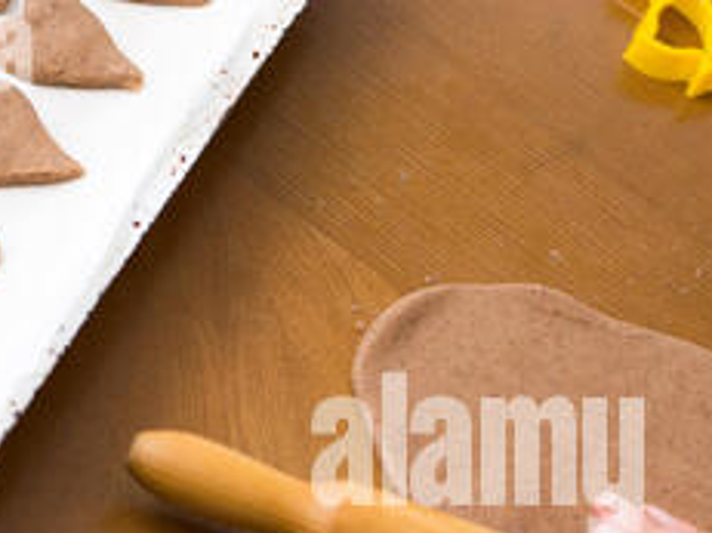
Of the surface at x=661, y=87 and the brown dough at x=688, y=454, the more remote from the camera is the surface at x=661, y=87.
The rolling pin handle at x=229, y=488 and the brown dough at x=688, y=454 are 19.3 cm apart.
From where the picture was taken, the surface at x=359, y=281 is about 85.7 cm away.
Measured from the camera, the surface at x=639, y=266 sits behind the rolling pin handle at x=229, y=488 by 15.0 cm.
